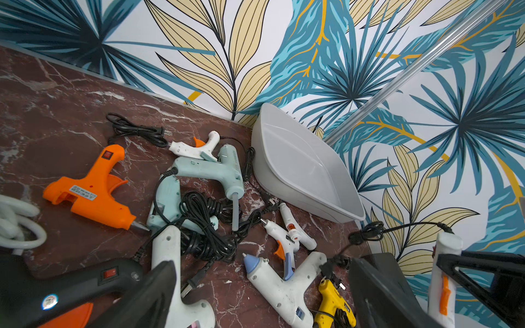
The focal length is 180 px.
(1) If my eyes are on the white hot melt glue gun at 199,152 and I'm where the camera is, should I glance right or left to spot the orange trigger at 279,252?
[A] right [B] left
Solution: A
(2) Tracing a straight line with your finger from the orange trigger at 279,252 toward the white hot melt glue gun at 199,152, do you move right or left?
[A] right [B] left
Solution: B
(3) If this photo were turned upside down, which would then appear higher in it: the white hot melt glue gun at 199,152 or the orange trigger at 279,252?
[A] the orange trigger [B] the white hot melt glue gun
Solution: A
